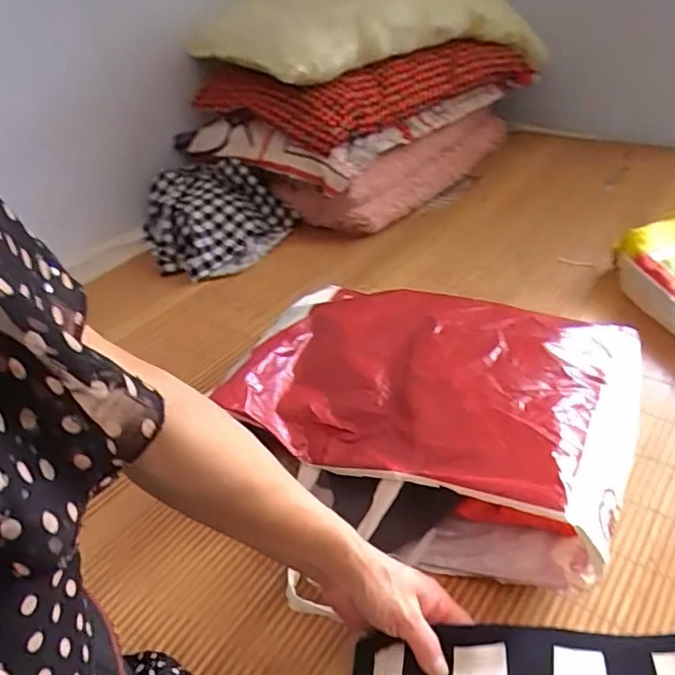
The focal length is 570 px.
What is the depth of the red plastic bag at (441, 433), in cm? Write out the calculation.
Endpoints: (211, 392), (632, 468)
Actual span: about 45.0 cm
Apparent span = sqrt((632 - 211)^2 + (468 - 392)^2) = 428 px
Distance from the camera = focal length * actual span / apparent span = 570 * 45.0 / 428 = 59.9 cm
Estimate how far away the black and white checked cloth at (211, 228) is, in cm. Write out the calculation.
Endpoints: (143, 219), (297, 219)
Actual span: about 27.3 cm
Apparent span = 297 - 143 = 154 px
Distance from the camera = focal length * actual span / apparent span = 570 * 27.3 / 154 = 101.0 cm
